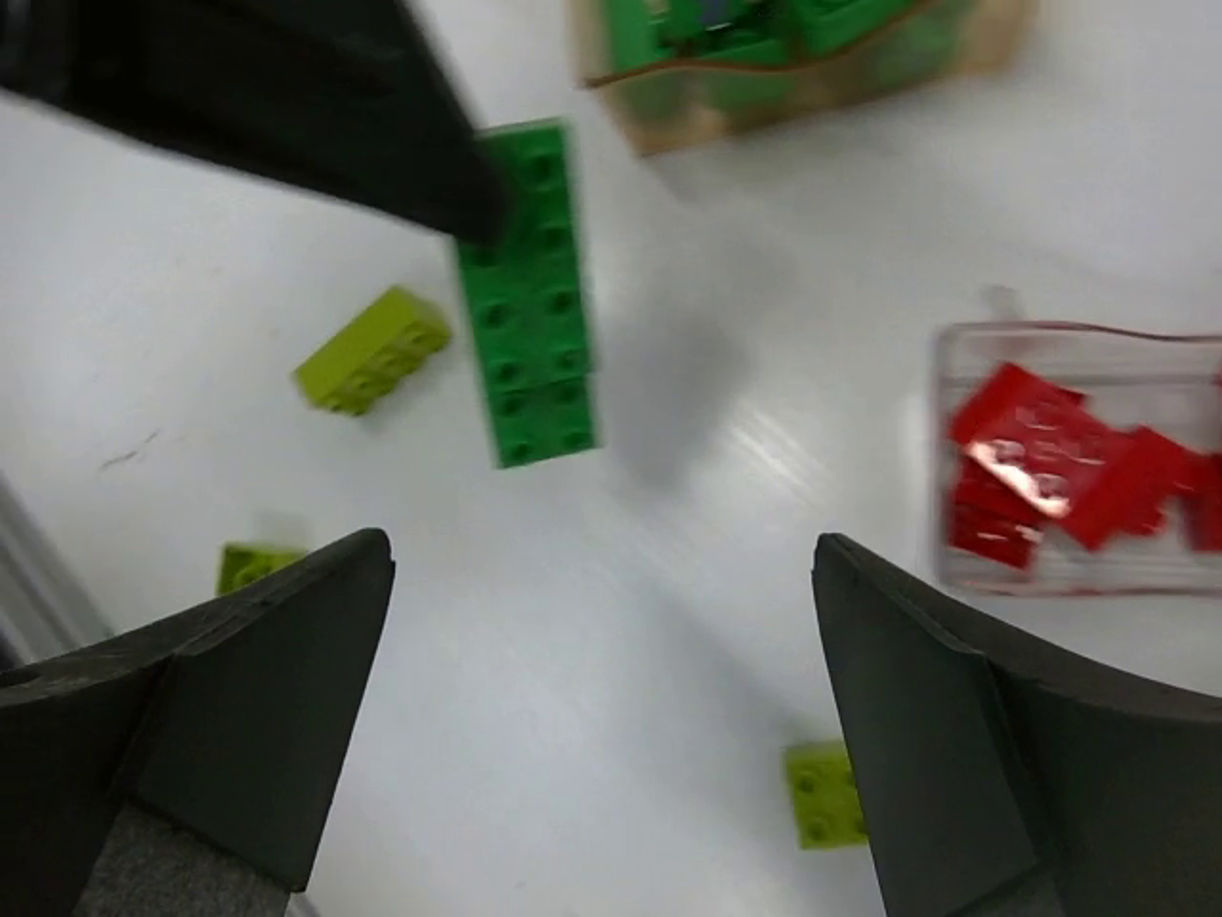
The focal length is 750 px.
Estimate the yellow-green lego at pixel (384, 344)'s real width, not how big it looks in the image. Tell me briefly. Answer: About 3.3 cm, judging by the image.
Depth of the yellow-green lego at pixel (384, 344) from the viewer? Answer in a sentence. Answer: The yellow-green lego at pixel (384, 344) sits about 31.5 cm away.
How long is the yellow-green lego at pixel (384, 344) in reality? Answer in a sentence. Answer: My estimate is 6.7 cm.
